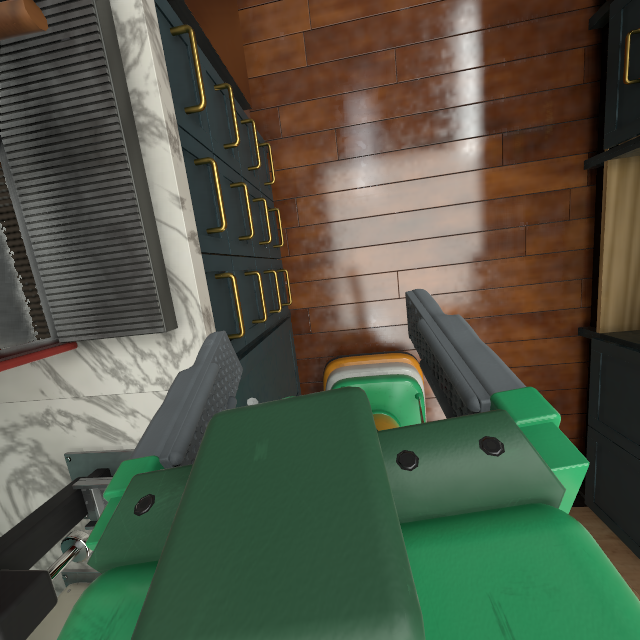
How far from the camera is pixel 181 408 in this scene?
0.356ft

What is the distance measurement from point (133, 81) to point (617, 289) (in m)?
1.661

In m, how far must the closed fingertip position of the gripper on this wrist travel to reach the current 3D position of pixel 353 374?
1.104

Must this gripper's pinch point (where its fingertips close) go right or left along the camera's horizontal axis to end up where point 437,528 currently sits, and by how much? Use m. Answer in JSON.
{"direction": "right", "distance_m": 0.021}

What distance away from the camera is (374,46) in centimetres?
119.6

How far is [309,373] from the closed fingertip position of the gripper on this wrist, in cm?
135.9

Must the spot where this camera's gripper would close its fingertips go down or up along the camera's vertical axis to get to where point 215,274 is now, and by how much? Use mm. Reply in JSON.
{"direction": "up", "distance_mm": 108}

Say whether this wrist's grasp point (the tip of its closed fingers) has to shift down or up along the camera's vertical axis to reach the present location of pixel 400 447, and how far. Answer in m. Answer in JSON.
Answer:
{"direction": "down", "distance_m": 0.022}

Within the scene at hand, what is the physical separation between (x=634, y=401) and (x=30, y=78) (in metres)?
1.824

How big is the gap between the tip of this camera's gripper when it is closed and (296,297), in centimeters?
127.5

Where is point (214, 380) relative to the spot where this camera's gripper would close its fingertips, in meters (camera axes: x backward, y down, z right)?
(0.033, 0.019, -0.045)

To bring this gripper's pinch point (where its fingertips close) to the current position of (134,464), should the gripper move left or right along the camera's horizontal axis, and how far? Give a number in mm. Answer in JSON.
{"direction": "left", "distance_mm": 56}

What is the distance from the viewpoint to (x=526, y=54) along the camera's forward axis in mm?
1148

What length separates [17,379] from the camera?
59.9 centimetres

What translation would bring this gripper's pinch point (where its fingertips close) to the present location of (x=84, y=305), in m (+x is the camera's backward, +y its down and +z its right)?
(-0.350, -0.032, -0.409)

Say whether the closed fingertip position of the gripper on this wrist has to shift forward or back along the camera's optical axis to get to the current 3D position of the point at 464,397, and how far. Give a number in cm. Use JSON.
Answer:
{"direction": "back", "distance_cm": 7.0}

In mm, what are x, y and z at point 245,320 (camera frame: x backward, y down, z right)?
(-787, 1, -201)

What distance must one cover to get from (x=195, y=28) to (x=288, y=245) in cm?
78.5

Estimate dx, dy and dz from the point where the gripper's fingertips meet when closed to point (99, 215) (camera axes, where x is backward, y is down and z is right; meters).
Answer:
(-0.317, -0.177, -0.358)

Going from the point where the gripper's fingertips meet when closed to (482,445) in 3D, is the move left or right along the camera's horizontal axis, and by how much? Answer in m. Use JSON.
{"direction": "right", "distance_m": 0.035}
